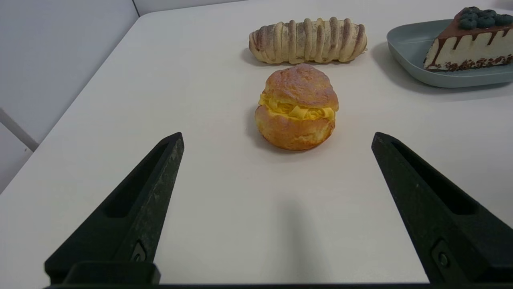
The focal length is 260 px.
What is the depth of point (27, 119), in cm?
27.7
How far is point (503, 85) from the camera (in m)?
0.27
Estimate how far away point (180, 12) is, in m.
0.55
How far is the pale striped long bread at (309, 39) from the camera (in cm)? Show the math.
True size ≈ 14.7 cm
Edge pixels: (249, 42), (366, 38)
Size in pixels = √((366 - 249)² + (42 - 38)²) = 117 px
Depth = focal length · true size / size in pixels = 260 · 14.7 / 117 = 32.7 cm
